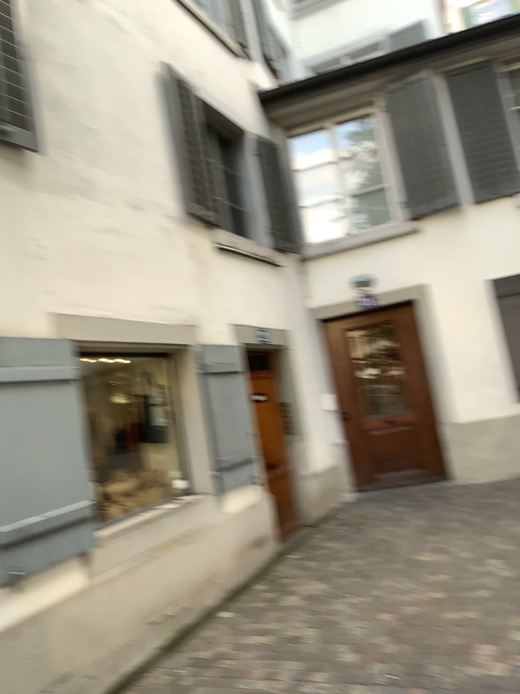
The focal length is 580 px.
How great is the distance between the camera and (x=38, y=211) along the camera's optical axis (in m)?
3.47

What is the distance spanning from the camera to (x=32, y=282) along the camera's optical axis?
3314mm

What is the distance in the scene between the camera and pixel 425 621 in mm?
3383

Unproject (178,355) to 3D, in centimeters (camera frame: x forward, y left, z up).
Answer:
(472, 67, -8)

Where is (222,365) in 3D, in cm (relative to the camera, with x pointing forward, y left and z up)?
(486, 33, -18)

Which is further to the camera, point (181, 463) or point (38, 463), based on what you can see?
point (181, 463)

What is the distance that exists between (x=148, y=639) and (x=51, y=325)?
2.00 m

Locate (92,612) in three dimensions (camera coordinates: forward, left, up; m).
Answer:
(3.19, 0.93, -1.47)

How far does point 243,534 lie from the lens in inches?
188

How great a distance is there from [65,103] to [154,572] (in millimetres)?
3136

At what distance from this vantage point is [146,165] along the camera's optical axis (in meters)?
4.61

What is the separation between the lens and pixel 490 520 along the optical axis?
499 cm

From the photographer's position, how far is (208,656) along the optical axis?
140 inches

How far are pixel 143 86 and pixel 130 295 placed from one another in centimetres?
193

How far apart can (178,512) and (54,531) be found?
1.14 m

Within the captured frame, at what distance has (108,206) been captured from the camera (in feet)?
13.4

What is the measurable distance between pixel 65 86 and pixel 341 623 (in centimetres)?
392

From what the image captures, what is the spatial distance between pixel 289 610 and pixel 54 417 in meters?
2.10

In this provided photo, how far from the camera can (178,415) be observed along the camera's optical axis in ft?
15.6
